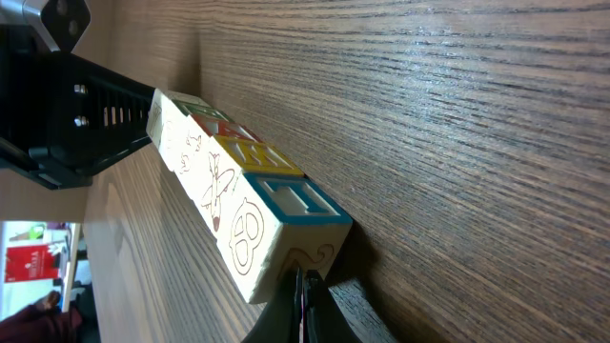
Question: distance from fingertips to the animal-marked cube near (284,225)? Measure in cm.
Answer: About 2.3 cm.

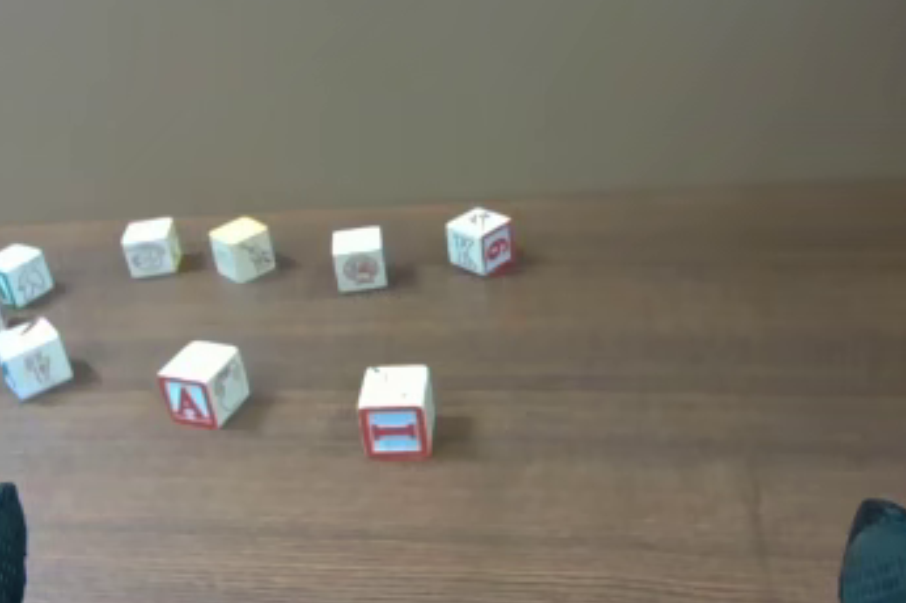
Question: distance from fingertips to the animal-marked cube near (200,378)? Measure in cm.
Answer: About 33.3 cm.

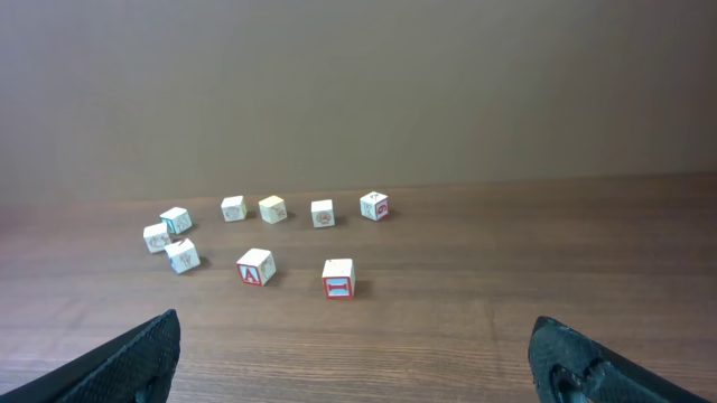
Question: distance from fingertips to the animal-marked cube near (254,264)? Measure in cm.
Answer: About 33.3 cm.

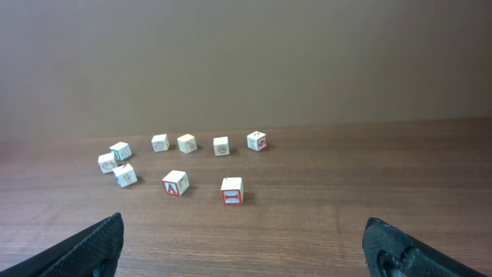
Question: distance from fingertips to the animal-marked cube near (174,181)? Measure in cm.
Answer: About 33.3 cm.

